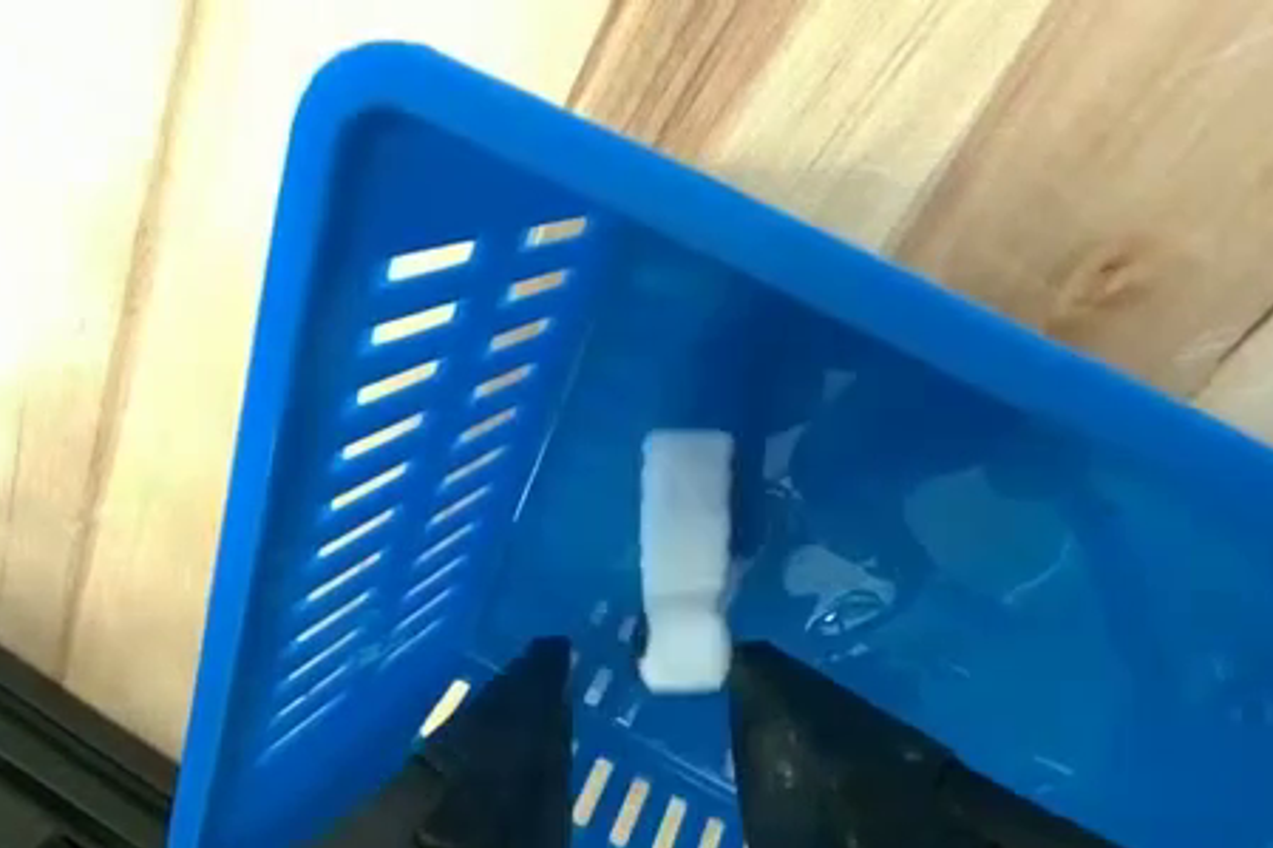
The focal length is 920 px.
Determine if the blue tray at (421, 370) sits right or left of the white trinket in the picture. Left.
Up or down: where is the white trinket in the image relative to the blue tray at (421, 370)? Down.
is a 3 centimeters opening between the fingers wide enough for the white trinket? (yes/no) Yes.
